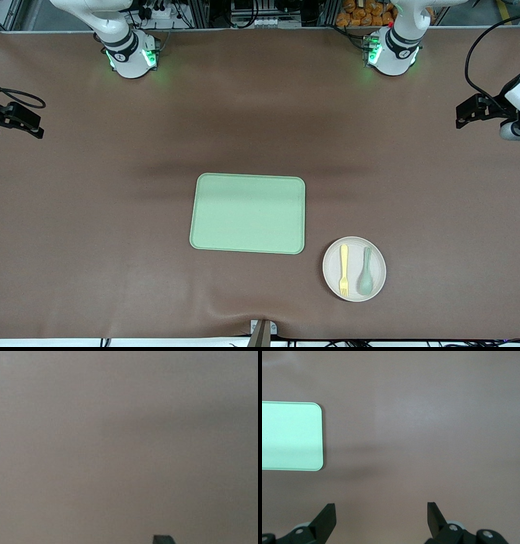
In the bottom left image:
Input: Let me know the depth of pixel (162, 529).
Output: 66.8 cm
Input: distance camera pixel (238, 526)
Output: 68.5 cm
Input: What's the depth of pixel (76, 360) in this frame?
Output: 56.2 cm
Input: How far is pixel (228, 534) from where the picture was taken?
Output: 68.8 cm
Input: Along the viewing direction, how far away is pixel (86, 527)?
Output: 64.7 cm
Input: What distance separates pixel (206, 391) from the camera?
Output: 60.6 cm
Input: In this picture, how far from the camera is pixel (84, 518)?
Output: 64.2 cm
